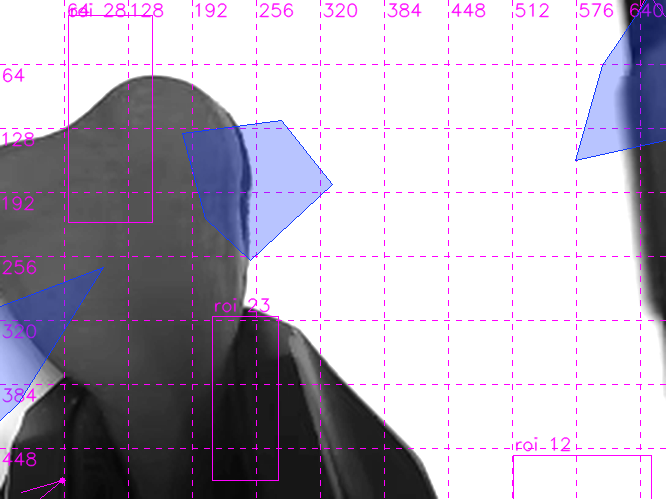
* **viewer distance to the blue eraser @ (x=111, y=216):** 12.3 cm
